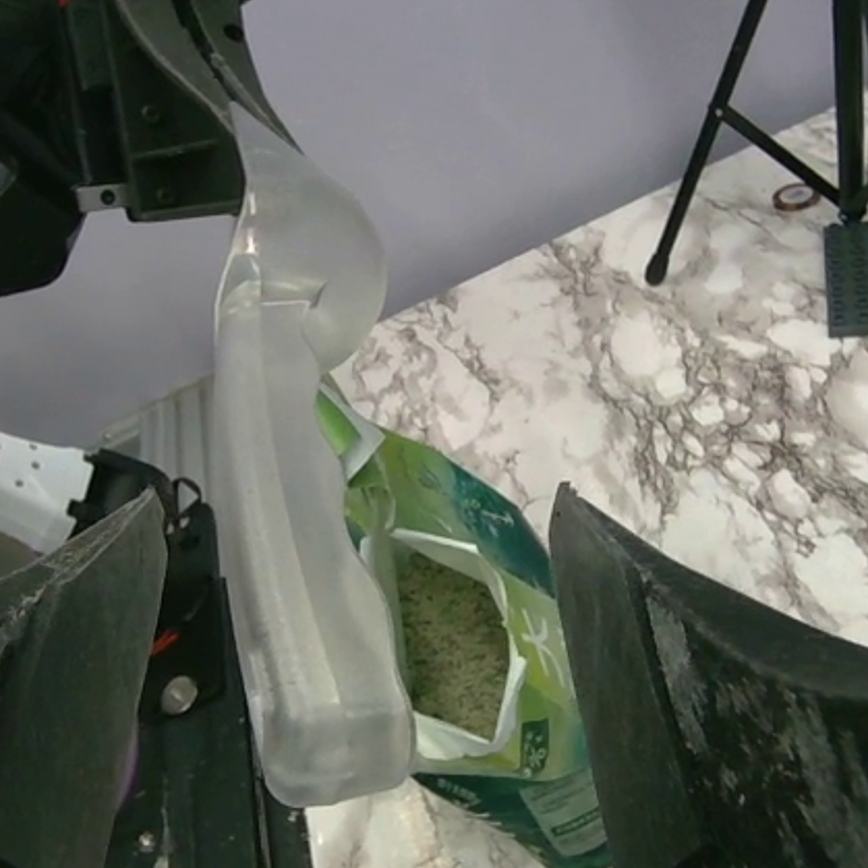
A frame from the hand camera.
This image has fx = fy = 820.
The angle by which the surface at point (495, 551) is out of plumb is 27°.
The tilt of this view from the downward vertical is 47°.
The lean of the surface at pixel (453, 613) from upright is 76°.
